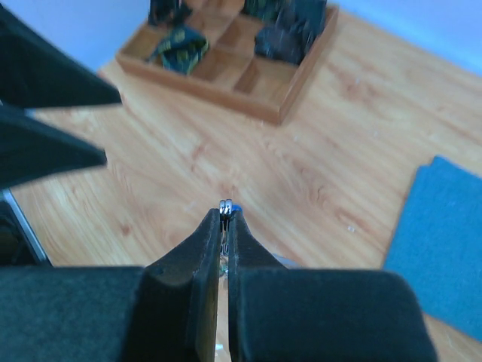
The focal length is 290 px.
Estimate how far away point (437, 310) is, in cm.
33.3
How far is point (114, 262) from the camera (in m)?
0.43
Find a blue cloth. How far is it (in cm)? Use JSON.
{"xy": [435, 249], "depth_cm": 36.3}
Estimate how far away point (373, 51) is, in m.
0.54
